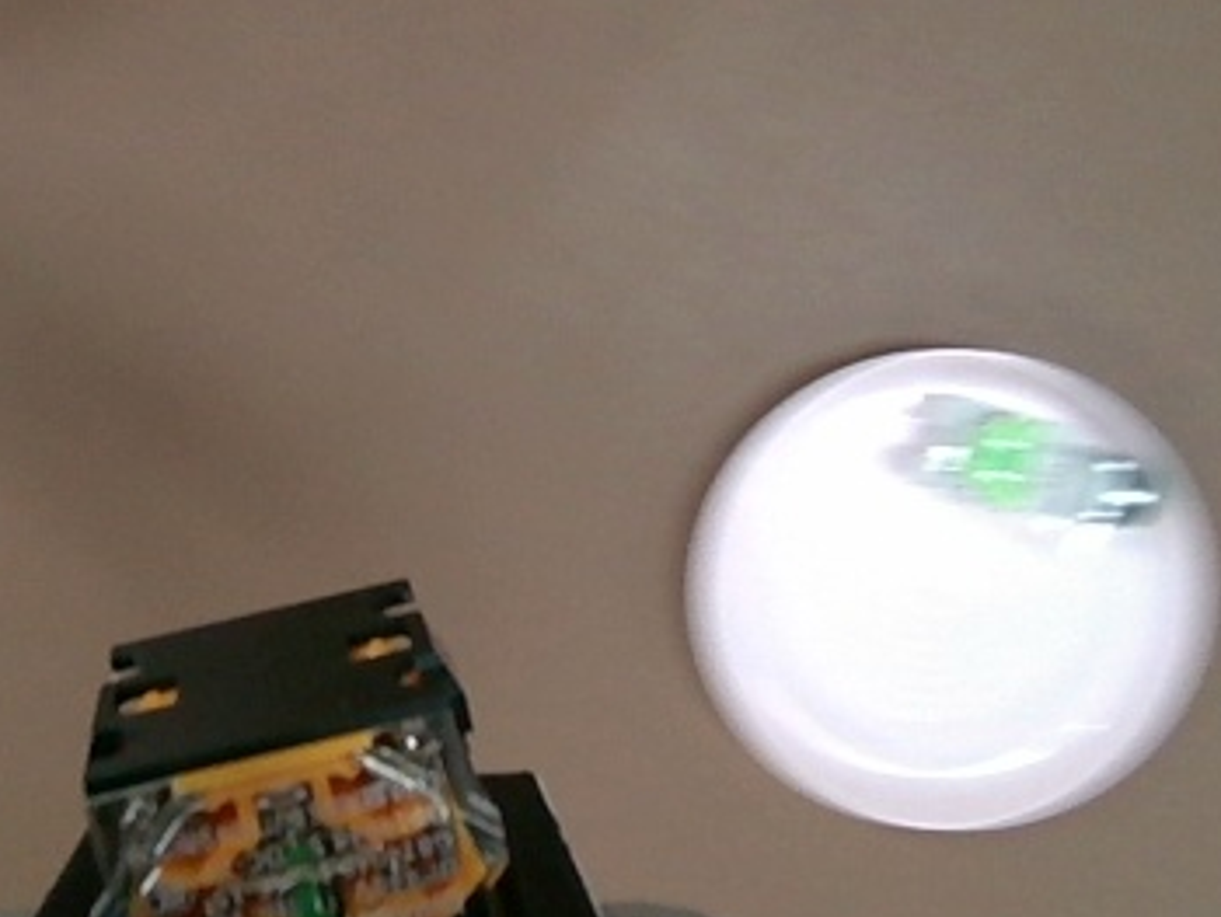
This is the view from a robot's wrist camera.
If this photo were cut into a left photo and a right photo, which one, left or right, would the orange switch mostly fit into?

left

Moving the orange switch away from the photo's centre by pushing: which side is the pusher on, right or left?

right

